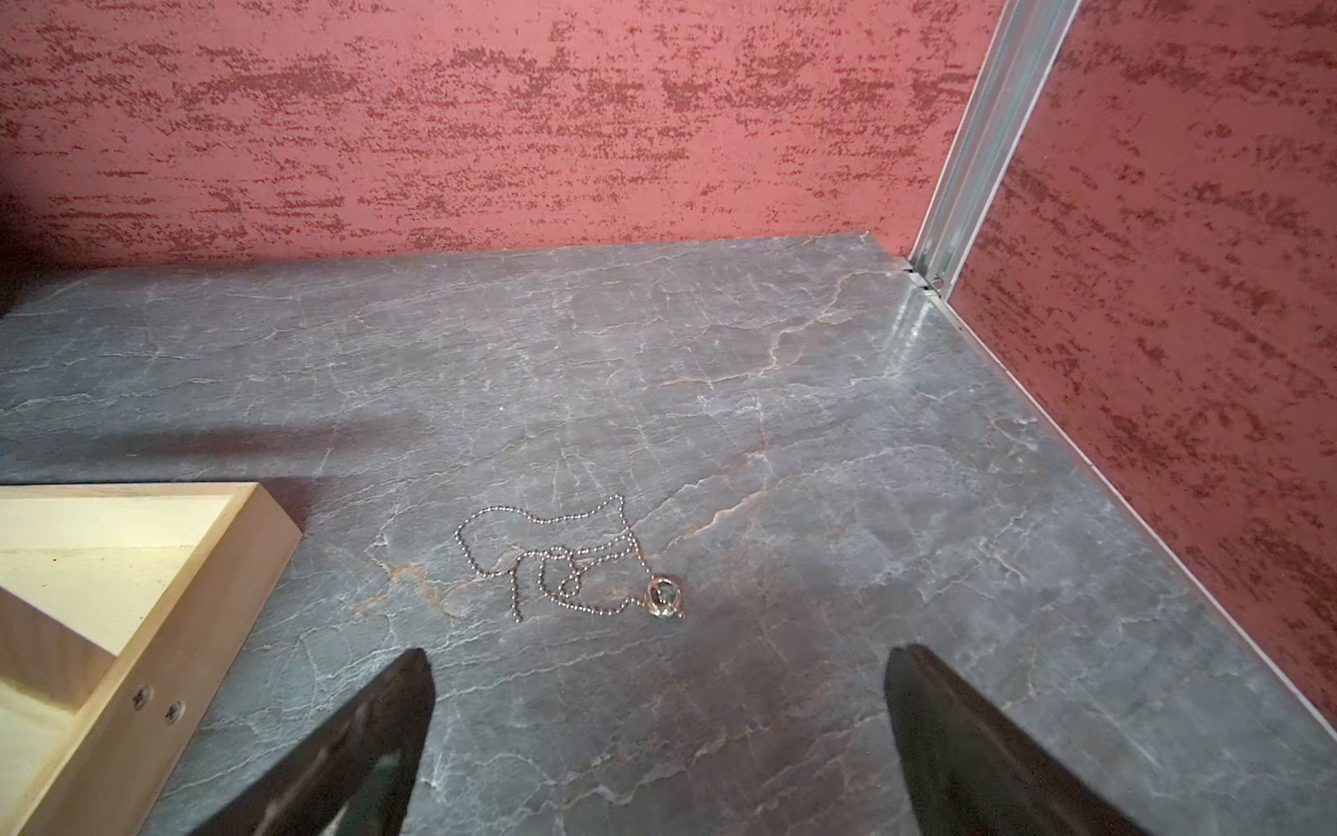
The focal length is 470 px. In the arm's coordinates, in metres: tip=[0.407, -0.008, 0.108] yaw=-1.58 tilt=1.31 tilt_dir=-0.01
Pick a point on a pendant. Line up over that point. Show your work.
Pendant: pixel (661, 593)
Going straight down, the gripper lands at: (667, 798)
Gap right in the image ≈ -0.002 m
Gap up in the image ≈ 0.068 m
Image right, in the arm's axes = (cos(yaw), sin(yaw)) = (cos(-1.58), sin(-1.58)) = (-0.009, -1.000)
Image up, in the arm's axes = (-sin(yaw), cos(yaw)) = (1.000, -0.009)
Move = gap right × image right + gap up × image up = -0.002 × (-0.009, -1.000) + 0.068 × (1.000, -0.009) = (0.068, 0.001) m
Goal = tip + move = (0.407, -0.008) + (0.068, 0.001) = (0.475, -0.007) m
Distance to move = √(0.068² + 0.001²) = 0.068 m
Lined up already (within 0.02 m)? 0.068 ≥ 0.02, so no
